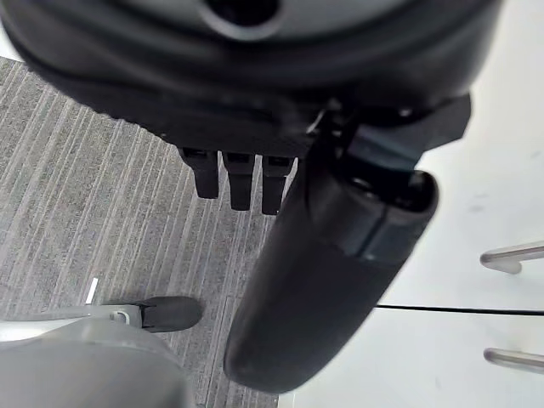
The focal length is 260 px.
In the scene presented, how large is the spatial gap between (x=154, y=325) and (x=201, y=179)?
0.53 m

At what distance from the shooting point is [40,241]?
1.749ft

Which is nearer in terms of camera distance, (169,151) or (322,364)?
(322,364)

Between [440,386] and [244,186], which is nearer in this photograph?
[244,186]

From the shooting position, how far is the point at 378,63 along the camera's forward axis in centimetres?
4.2

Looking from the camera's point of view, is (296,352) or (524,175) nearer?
(296,352)

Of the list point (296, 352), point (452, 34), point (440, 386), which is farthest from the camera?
point (440, 386)

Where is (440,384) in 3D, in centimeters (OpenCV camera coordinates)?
(12.3, 13.4, 20.1)

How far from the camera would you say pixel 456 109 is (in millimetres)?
50

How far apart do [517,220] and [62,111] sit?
2.731ft

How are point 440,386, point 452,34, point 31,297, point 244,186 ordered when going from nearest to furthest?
point 452,34, point 244,186, point 440,386, point 31,297

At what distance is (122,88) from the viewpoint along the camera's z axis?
4.7cm

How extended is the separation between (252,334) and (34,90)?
83.7 cm

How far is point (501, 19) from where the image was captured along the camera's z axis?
208 millimetres

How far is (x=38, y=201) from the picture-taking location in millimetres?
548

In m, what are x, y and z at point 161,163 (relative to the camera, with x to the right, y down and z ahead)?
(-0.302, -0.121, 0.638)

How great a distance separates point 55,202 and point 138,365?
59.1cm

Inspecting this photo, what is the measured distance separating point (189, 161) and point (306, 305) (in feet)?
0.27

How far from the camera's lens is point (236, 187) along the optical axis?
0.495 ft

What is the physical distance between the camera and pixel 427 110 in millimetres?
49

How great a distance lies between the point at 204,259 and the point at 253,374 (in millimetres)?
566

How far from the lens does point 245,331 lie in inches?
3.00

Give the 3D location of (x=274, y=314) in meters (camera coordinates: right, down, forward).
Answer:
(-0.002, 0.026, 0.066)
